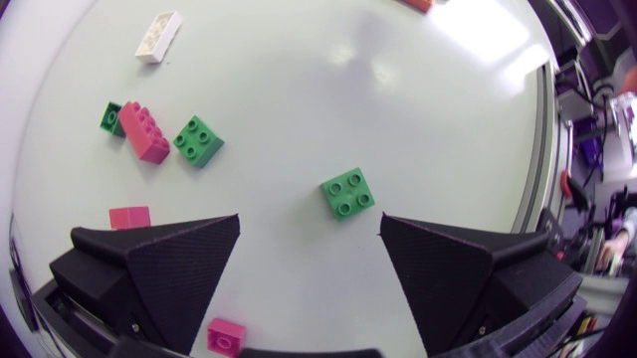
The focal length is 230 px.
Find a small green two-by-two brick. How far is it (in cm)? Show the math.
Position in the image: (348, 192)
Edge pixels: (328, 203), (366, 186)
Span in the image = sqrt((366 - 328)**2 + (203 - 186)**2) = 42 px
Actual span ~ 3.1 cm
Distance = focal length * actual span / span in the image = 230 * 3.1 / 42 = 17.0 cm
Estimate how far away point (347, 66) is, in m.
0.199
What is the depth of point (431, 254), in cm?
6.5
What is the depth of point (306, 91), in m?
0.194
